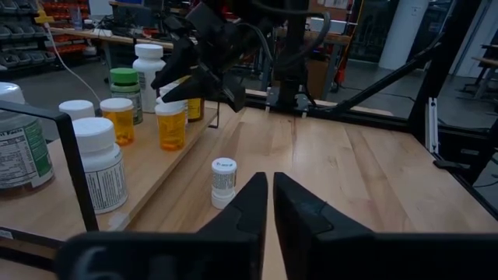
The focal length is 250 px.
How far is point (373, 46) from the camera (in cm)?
460.7
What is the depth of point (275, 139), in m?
0.58
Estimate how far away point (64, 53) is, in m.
3.50
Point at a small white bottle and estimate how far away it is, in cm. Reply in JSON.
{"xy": [101, 154], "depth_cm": 24.9}
